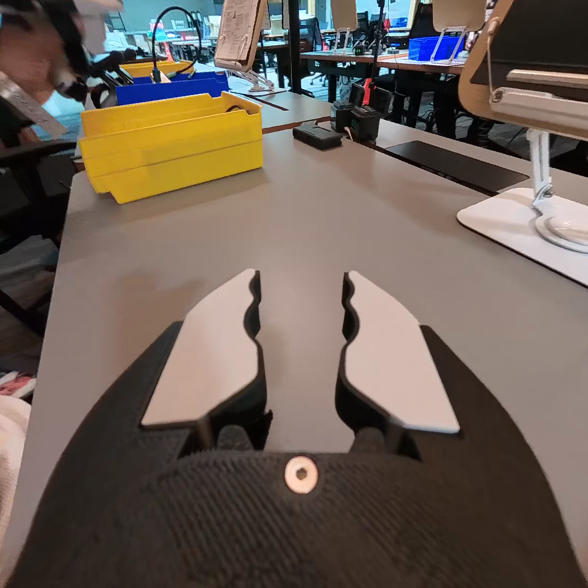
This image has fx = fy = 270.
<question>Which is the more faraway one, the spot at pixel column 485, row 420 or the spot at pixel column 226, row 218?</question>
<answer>Probably the spot at pixel column 226, row 218.</answer>
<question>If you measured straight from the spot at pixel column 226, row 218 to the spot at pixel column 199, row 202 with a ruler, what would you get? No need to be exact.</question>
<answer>Looks like 8 cm.</answer>
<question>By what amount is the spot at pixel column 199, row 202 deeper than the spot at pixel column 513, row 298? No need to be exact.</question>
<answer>Something like 19 cm.</answer>
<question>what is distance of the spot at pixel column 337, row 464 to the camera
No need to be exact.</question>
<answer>5 cm from the camera.</answer>
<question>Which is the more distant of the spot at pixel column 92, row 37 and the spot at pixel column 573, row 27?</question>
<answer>The more distant is the spot at pixel column 92, row 37.</answer>
